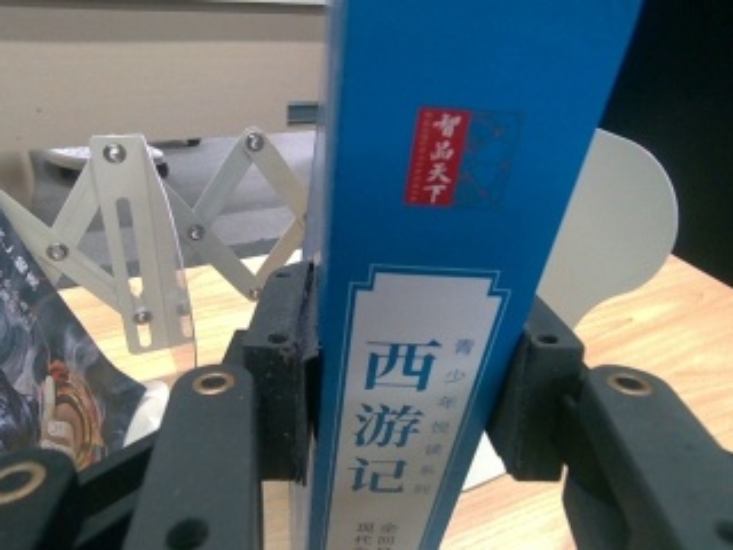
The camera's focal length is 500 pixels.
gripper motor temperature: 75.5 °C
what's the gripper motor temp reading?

The gripper motor is at 75.5 °C.

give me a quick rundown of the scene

A black two-jaw gripper is holding a blue book with a Chinese title on its spine, above a light wood-grain surface. Behind it on the left is a pale expanding lattice rack, with a dark illustrated item at the left edge. There's a rounded pale panel on the right and a dark area behind it.

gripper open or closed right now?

Partly open, closed on an object

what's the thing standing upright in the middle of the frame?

It's a blue book seen spine-on, with Chinese text on a white label.

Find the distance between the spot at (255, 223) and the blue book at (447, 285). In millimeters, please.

1669 millimetres

